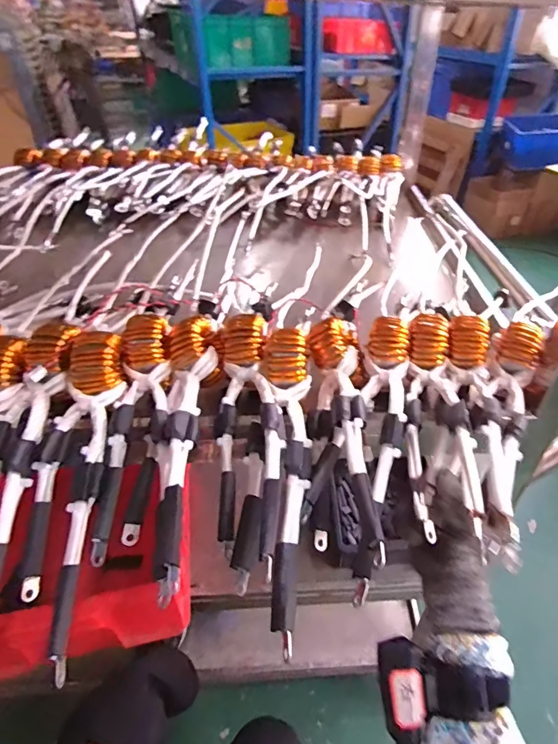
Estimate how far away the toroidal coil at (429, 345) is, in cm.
48.9
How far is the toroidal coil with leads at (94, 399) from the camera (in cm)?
37.8
